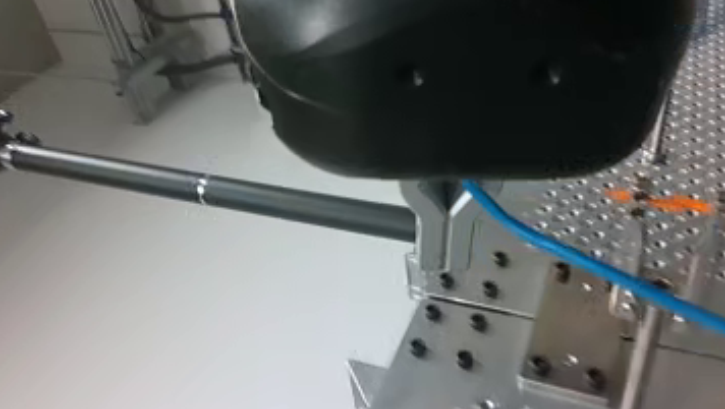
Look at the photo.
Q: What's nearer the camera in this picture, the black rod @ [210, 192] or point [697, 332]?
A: point [697, 332]
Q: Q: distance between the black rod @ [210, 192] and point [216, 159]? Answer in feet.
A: 4.4 feet
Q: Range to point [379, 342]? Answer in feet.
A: 4.2 feet
